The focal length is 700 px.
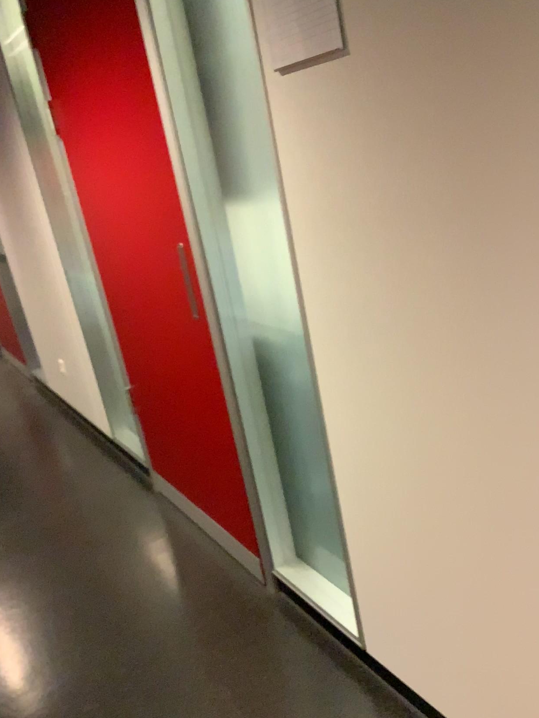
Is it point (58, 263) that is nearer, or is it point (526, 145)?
point (526, 145)

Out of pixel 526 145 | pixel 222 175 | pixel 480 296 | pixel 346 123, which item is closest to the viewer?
pixel 526 145

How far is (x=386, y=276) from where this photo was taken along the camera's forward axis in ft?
4.09

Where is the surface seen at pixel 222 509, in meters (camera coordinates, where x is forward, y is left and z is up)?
(2.41, 0.16, -0.52)

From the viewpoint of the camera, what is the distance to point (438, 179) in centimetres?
107

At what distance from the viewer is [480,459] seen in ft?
3.90

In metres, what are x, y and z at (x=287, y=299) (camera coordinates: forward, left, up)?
(1.74, -0.05, 0.15)

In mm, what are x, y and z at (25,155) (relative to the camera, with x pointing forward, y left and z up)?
(3202, 1108, 924)

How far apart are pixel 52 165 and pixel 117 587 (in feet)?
5.71

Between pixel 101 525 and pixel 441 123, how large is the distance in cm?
231

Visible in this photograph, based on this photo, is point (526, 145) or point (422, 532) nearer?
point (526, 145)

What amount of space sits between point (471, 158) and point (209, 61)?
0.96m

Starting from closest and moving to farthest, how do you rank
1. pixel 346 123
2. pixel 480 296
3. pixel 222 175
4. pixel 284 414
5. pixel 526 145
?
pixel 526 145
pixel 480 296
pixel 346 123
pixel 222 175
pixel 284 414

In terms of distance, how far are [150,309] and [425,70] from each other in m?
1.50

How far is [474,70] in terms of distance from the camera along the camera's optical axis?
95 cm

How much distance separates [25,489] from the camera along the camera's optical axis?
10.9 feet

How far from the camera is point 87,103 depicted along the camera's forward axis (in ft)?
7.35

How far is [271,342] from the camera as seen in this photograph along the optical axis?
1.90m

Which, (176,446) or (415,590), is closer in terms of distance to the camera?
(415,590)

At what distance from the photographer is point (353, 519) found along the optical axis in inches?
64.1

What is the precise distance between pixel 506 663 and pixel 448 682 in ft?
0.82

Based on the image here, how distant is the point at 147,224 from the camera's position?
2.14m

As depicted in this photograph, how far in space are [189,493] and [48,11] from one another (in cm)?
171
